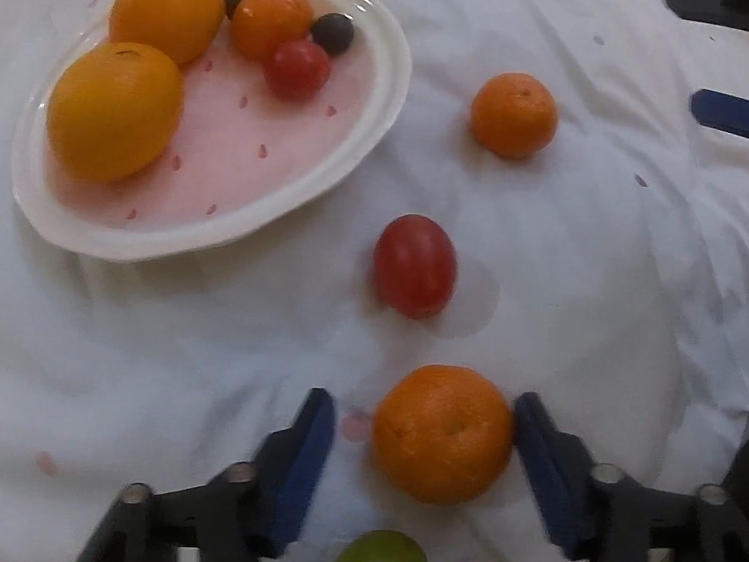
Q1. Could you tell me the width of the red tomato? Roughly is fine.
A1. I'd estimate 0.03 m.

Q2. How far are the red tomato @ (414, 267) and the mandarin @ (442, 435) from each other? Roughly is fine.
A2. Around 0.06 m, point to point.

Q3. Can you tell how far the red tomato is from the camera? Roughly is fine.
A3. It's about 0.13 m away.

Q4. From where the camera stands, is the mandarin or the white plate closer?
A4. The mandarin is closer.

